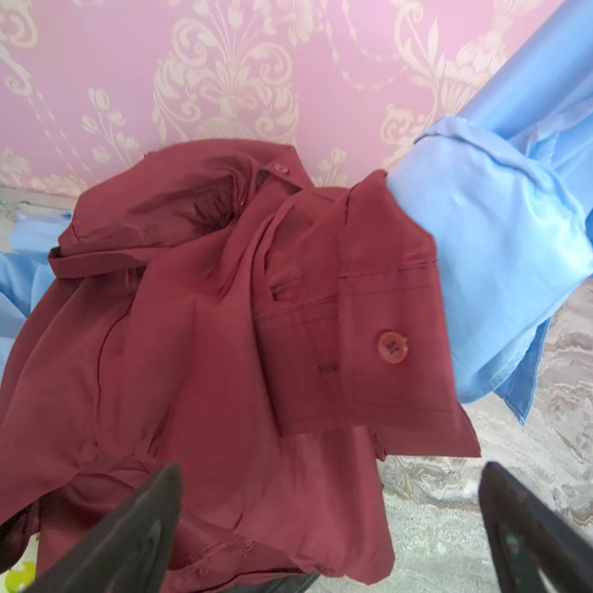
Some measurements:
the light blue cloth at x=16, y=275 along-axis offset from fingertips - 26.2 cm
lateral move to align with the light blue cloth at x=16, y=275 - 32.7 cm to the left
